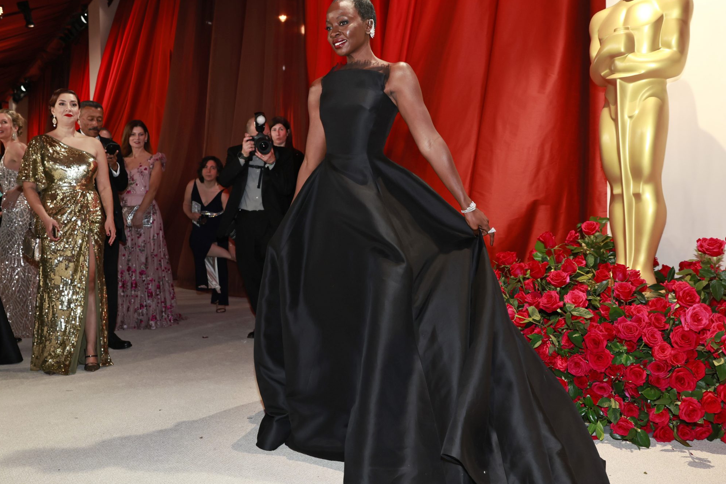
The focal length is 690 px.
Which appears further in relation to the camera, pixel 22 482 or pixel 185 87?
pixel 185 87

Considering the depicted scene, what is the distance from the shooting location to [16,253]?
191 inches

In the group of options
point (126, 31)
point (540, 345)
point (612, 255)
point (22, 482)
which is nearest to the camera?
point (22, 482)

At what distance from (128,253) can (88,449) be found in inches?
108

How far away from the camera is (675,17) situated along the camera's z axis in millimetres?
2788

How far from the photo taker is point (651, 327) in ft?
8.05

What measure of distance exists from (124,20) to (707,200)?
320 inches

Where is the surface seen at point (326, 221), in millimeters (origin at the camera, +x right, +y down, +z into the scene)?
(-118, -66, 2223)

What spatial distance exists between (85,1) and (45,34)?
143 centimetres

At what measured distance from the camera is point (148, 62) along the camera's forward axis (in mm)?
8303

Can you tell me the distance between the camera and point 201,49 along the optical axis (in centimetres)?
723

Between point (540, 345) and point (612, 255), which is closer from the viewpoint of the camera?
point (540, 345)

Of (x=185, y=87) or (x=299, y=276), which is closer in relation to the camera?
(x=299, y=276)

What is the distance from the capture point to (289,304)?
7.45 ft

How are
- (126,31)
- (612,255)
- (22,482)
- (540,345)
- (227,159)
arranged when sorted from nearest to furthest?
(22,482)
(540,345)
(612,255)
(227,159)
(126,31)

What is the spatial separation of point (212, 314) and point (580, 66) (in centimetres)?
327

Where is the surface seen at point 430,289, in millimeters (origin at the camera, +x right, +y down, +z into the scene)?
(200, 138, 2059)

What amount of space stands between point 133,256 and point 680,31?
12.4 ft

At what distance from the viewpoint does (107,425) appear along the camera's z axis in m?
2.68

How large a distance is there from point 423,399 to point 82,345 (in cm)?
242

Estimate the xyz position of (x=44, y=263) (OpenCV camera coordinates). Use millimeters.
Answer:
(-1679, 115, 3657)

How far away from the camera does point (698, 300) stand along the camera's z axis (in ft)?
8.19

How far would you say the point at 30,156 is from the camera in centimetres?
369
